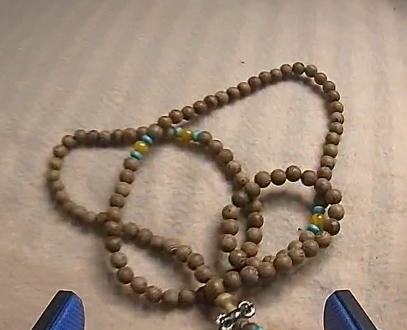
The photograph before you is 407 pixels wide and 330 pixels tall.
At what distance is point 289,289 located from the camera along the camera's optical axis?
136mm

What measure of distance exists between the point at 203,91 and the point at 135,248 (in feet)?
0.290

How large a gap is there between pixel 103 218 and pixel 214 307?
0.058 meters

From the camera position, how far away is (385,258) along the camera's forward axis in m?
0.138

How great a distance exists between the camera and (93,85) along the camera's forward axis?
0.203 metres

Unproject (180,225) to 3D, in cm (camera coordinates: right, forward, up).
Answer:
(-0.9, 15.4, -2.5)

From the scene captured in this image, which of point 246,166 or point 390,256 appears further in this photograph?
point 246,166

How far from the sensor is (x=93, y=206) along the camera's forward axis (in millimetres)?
162

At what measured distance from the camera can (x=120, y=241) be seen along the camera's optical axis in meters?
0.152

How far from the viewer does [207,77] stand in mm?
198

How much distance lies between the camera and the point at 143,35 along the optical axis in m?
0.223

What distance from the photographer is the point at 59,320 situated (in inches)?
3.67

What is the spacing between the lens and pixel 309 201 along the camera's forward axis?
0.508ft

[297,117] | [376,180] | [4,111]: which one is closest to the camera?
[376,180]

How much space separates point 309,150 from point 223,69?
0.067m

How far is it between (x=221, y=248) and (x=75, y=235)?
6.3cm

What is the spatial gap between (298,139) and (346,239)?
0.170 feet

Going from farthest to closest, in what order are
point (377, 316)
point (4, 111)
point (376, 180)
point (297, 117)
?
1. point (4, 111)
2. point (297, 117)
3. point (376, 180)
4. point (377, 316)

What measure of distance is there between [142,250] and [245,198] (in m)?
0.046

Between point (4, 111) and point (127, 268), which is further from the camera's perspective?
point (4, 111)

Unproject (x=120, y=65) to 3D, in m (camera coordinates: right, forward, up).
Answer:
(-0.047, 0.209, 0.058)

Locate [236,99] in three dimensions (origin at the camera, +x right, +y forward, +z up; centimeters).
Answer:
(1.6, 18.8, 3.3)
